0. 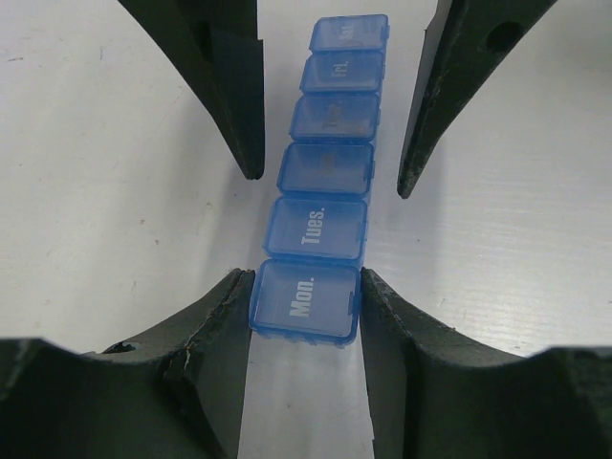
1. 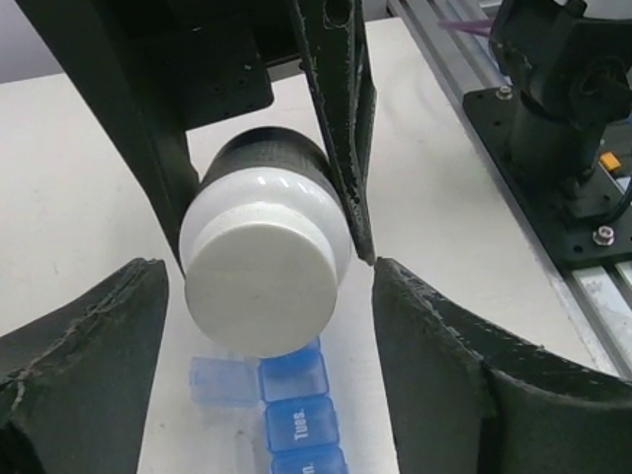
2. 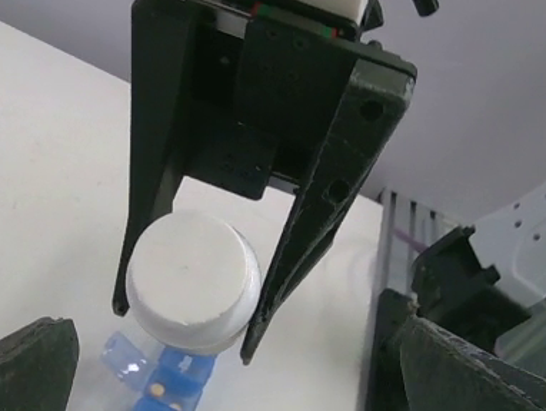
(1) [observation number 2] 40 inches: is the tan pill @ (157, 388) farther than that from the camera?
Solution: no
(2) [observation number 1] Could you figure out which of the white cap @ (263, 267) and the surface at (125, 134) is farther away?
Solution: the surface at (125, 134)
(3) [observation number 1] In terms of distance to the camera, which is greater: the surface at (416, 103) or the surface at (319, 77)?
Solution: the surface at (416, 103)
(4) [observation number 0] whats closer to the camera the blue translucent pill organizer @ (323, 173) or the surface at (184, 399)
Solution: the surface at (184, 399)
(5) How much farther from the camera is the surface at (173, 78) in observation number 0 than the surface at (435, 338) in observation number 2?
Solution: 5.1 inches
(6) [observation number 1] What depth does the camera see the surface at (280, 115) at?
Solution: 20.7 inches
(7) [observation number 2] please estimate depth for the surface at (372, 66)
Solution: 7.7 inches
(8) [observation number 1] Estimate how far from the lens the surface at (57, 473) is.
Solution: 3.0 inches
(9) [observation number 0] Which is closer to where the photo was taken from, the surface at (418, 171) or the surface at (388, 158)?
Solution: the surface at (418, 171)
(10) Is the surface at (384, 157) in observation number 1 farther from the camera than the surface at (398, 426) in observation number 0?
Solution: yes
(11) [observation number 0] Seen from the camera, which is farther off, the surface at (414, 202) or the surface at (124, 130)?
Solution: the surface at (124, 130)
